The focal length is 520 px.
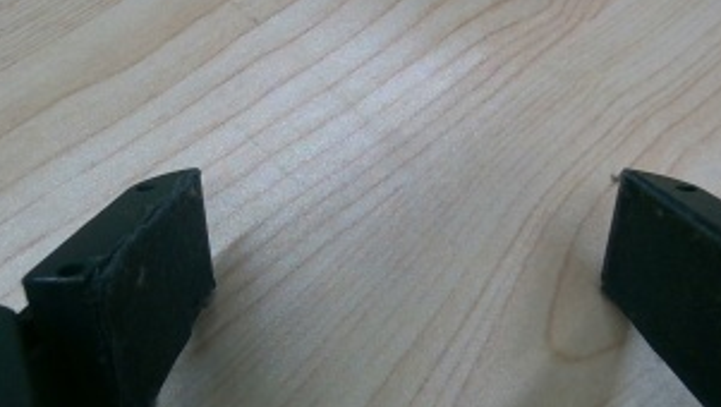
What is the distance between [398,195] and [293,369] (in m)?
0.041

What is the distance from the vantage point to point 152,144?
0.117 meters

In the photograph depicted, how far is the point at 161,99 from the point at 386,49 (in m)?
0.054

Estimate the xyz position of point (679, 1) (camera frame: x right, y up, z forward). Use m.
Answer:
(0.083, 0.053, 0.133)

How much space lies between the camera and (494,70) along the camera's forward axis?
0.407 ft

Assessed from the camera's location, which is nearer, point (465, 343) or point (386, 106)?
point (465, 343)

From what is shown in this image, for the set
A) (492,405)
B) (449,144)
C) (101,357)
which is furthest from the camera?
(449,144)

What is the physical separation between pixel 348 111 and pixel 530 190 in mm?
44

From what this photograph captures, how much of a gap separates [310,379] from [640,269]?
6.0cm

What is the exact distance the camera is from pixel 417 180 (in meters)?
0.112

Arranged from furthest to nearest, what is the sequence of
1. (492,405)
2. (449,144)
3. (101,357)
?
(449,144) → (492,405) → (101,357)

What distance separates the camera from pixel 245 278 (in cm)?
10.3

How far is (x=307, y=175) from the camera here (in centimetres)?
11.3

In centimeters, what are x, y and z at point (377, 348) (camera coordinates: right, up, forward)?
(0.3, -2.7, 9.7)

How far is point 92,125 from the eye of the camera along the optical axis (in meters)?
0.119

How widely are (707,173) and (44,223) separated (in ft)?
0.468

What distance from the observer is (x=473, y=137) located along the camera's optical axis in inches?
4.58

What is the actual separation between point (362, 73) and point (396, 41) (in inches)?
0.49

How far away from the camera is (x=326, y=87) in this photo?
122 mm

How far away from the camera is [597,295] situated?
0.101m

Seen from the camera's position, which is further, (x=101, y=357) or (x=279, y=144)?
(x=279, y=144)

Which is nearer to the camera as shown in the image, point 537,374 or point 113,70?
point 537,374

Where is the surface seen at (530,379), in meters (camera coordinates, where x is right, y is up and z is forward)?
(0.031, -0.032, 0.094)
